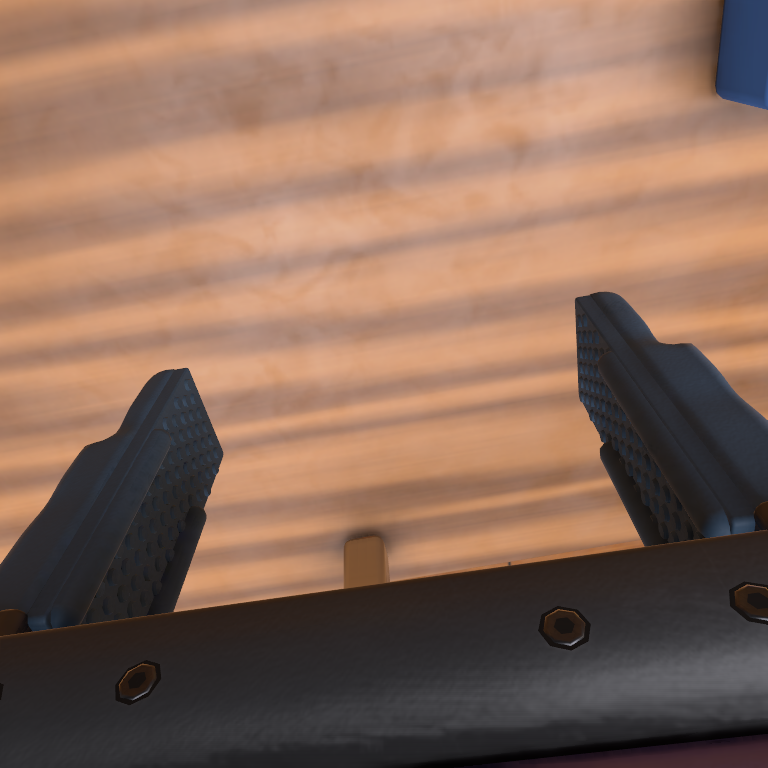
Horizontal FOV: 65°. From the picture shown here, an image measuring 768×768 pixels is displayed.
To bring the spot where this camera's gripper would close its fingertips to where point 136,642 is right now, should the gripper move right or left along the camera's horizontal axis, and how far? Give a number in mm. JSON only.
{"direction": "left", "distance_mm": 28}

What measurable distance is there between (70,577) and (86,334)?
0.349 metres

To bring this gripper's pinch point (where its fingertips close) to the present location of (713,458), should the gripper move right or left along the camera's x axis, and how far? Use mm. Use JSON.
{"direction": "right", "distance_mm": 47}

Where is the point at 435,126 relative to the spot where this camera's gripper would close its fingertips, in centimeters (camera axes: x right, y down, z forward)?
(2.9, -14.6, 19.3)

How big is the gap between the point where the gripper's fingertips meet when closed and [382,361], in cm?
27.4

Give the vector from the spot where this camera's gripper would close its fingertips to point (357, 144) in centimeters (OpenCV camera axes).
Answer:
(-1.6, -13.7, 19.6)

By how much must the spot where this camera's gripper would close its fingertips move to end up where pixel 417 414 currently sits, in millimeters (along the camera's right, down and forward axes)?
(24, 23, 299)

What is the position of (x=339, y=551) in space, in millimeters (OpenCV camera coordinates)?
(-38, 145, 525)

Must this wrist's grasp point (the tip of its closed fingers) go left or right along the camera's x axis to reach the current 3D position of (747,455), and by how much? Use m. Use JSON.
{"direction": "right", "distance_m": 0.051}

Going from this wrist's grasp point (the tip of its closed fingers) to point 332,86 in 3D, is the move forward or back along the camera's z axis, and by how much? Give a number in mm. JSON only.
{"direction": "forward", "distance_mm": 180}

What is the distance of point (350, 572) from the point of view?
0.482 meters

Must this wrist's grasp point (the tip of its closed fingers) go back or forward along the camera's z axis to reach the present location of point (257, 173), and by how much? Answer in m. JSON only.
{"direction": "forward", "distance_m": 0.201}

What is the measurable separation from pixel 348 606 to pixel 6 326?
415mm

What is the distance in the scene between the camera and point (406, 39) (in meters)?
0.323

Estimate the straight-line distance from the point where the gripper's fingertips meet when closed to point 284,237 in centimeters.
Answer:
24.8

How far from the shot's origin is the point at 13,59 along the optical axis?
31.8 cm

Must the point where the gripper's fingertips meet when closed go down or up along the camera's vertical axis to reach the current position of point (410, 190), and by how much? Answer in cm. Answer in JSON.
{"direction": "up", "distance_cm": 11.6}

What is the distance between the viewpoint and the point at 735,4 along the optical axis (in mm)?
308

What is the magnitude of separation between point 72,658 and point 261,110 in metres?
0.328

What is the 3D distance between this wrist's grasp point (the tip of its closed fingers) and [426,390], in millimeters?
290
